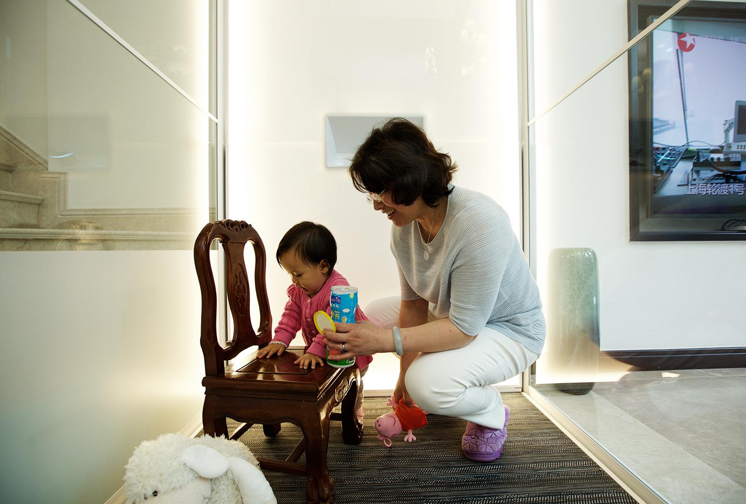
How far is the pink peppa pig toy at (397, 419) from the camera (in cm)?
162.2
